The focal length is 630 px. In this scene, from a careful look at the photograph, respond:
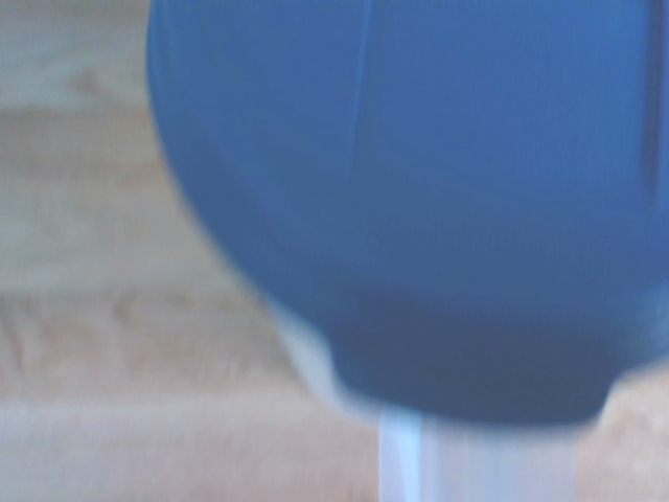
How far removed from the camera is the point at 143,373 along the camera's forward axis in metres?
0.308

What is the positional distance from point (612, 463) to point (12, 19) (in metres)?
0.398

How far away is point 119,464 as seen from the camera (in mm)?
293

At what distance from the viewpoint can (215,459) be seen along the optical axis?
0.295m

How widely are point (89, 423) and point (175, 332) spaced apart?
0.184ft

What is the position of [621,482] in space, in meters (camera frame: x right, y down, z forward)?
(0.123, 0.103, 0.276)

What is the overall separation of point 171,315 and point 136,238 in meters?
0.046

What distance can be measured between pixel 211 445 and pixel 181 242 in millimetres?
103

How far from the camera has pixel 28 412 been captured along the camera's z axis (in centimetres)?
29.9

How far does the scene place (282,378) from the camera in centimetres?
30.7

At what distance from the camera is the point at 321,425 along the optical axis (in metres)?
0.300

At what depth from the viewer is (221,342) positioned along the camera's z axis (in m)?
0.314

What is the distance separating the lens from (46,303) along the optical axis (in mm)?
319

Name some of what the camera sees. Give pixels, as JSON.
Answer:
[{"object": "blurred blue lid", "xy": [418, 188]}]

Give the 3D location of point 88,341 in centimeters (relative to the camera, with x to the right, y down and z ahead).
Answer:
(-12.1, 4.7, 31.3)
